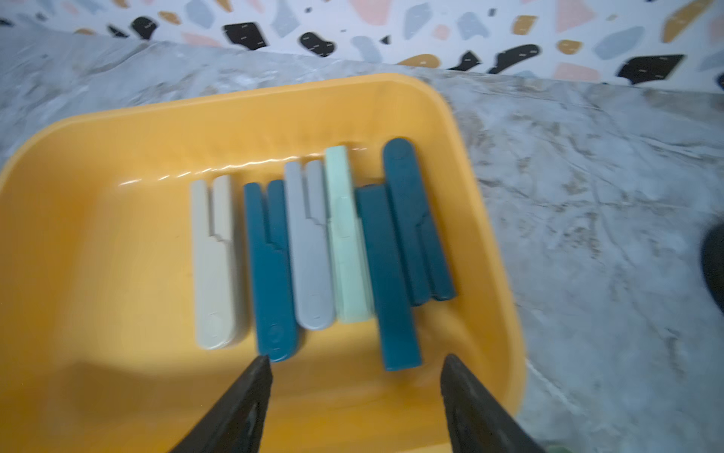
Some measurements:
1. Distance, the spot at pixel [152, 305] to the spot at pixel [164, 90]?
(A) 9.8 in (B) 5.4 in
(A)
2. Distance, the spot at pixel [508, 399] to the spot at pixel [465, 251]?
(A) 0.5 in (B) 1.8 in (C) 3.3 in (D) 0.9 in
(C)
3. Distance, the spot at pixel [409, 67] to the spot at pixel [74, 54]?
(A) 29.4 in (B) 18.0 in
(B)
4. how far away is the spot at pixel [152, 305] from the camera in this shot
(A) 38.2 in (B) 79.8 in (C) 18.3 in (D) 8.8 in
(D)
